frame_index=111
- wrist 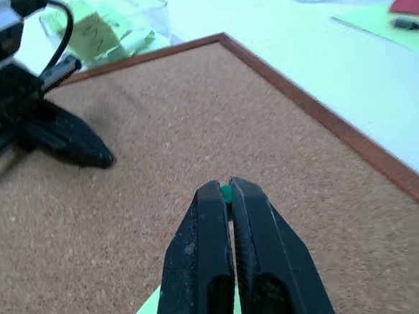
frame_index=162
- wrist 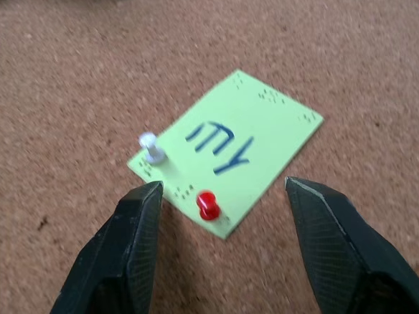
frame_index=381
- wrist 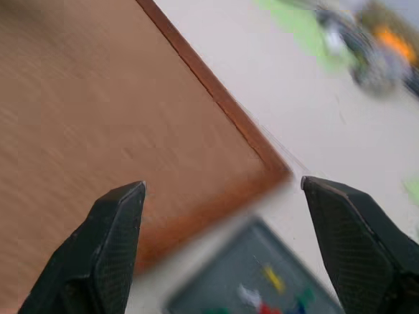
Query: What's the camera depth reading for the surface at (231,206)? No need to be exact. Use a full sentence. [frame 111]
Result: The z-distance from the camera to the surface at (231,206) is 89 millimeters.
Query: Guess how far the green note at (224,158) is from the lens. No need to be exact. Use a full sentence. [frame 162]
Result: The green note at (224,158) has a depth from the camera of 121 millimeters.
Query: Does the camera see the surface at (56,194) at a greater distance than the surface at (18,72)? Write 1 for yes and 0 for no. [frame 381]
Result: 0
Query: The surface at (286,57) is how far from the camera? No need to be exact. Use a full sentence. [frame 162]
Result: The range from the camera to the surface at (286,57) is 155 millimeters.
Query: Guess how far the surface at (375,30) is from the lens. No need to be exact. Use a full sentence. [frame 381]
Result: From the lens, the surface at (375,30) is about 498 millimeters away.
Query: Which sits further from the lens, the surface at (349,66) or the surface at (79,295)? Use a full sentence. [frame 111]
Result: Comparing the surface at (79,295) with the surface at (349,66), the object at greater depth is the surface at (349,66).
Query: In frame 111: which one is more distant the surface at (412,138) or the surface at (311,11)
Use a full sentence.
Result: Ranking the surface at (412,138) and the surface at (311,11) by depth, the farther comes out as the surface at (311,11).
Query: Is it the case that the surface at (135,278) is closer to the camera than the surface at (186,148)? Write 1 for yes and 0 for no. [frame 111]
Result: 1
